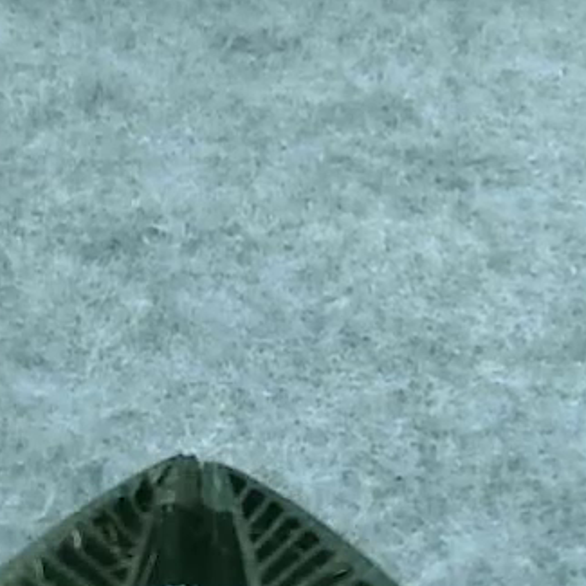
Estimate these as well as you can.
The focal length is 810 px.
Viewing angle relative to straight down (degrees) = 25
